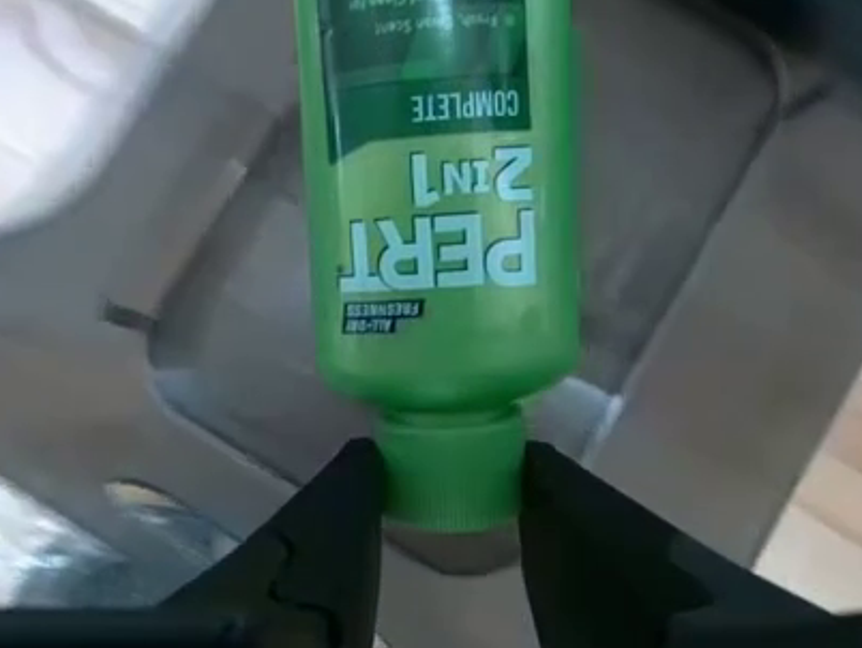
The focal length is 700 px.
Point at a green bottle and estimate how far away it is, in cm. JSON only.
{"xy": [434, 37], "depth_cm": 7.9}
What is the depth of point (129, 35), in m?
0.20
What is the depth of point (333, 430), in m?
0.19
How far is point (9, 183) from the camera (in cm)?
19.3
